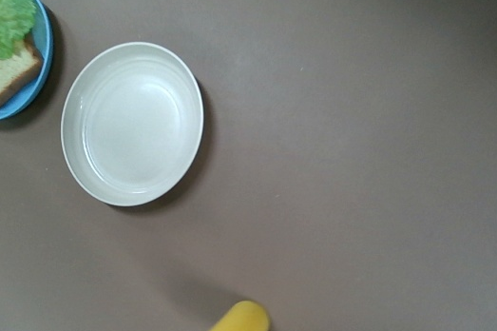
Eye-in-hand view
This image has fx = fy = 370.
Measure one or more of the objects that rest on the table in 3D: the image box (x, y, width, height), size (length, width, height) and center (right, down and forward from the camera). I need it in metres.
- white plate: [61, 43, 142, 163]; [0.193, 0.189, 0.024]; [-0.145, -0.049, 0.456] m

